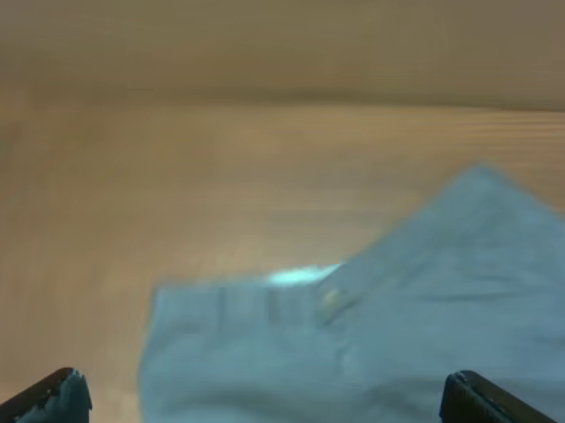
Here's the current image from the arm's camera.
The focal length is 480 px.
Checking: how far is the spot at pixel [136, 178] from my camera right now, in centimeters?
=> The spot at pixel [136, 178] sits about 58.4 centimeters away.
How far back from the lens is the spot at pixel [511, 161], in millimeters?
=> Maybe 576 millimeters.
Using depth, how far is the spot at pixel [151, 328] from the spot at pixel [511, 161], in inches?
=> That's roughly 18.1 inches.
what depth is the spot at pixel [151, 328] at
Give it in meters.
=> Maybe 0.496 meters.
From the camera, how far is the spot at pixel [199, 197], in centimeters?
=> Depth: 56.8 centimeters.
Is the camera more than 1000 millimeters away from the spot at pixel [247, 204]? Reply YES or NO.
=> NO
